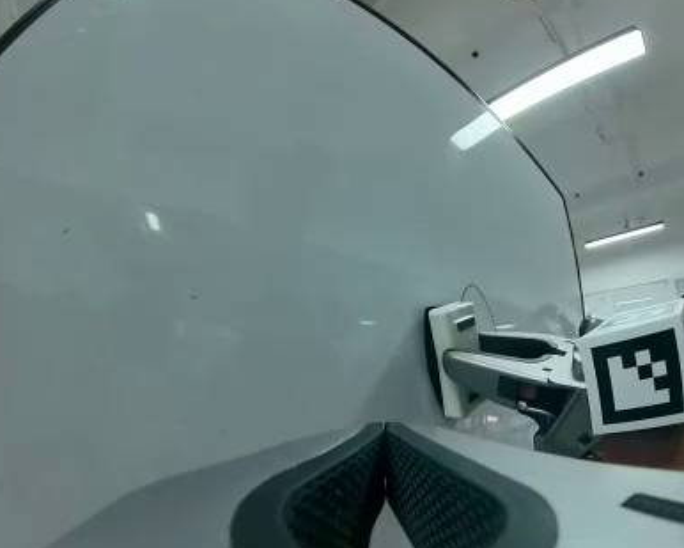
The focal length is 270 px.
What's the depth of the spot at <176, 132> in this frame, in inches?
About 7.1 inches from the camera.
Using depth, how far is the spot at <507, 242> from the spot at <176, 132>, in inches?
About 19.0 inches.
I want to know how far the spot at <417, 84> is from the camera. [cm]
The depth is 38.6 centimeters.
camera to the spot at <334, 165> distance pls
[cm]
Depth: 25.2 centimeters.
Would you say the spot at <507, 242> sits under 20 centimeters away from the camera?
no
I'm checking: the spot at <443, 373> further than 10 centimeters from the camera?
yes
